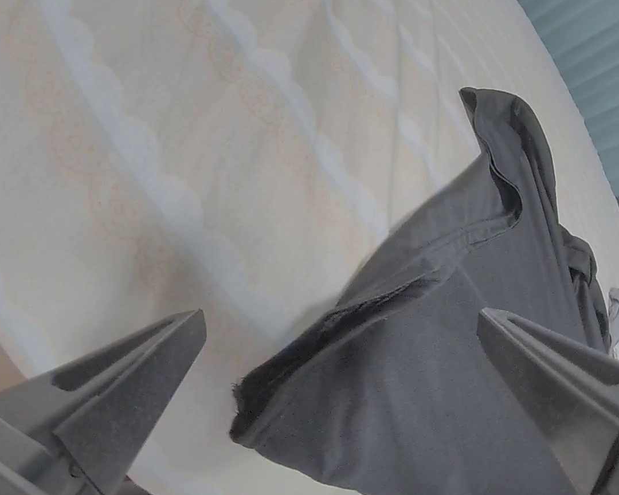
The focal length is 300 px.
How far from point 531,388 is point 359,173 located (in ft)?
0.41

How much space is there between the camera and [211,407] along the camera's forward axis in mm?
107

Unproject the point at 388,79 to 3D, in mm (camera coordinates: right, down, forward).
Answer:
(54, -113, 176)

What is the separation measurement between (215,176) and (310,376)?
8.9cm

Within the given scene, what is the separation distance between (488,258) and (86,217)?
243mm

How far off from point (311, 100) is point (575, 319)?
0.40 meters

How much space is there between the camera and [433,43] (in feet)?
0.72

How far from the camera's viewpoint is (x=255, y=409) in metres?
0.11

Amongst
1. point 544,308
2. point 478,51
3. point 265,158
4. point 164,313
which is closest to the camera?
point 164,313

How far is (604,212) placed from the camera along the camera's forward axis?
636 millimetres

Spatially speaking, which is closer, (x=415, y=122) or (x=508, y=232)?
(x=415, y=122)

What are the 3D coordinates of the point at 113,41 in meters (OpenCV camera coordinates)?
(-0.087, -0.081, 0.095)

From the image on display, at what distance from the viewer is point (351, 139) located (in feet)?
0.51

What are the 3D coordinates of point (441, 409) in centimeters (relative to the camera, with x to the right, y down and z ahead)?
(7.2, 9.8, 15.9)

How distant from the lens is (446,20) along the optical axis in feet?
0.83

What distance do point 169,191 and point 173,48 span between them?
2.62 inches

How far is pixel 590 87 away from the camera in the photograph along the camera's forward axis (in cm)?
90.9

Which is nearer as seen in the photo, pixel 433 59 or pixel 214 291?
pixel 214 291

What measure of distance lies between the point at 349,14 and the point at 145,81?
6.03 inches

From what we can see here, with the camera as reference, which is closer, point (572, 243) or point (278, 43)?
point (278, 43)

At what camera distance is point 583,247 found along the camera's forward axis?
30.8cm

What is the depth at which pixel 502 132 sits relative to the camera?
247 mm

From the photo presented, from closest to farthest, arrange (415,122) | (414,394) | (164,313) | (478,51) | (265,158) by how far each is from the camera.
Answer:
(164,313), (265,158), (414,394), (415,122), (478,51)
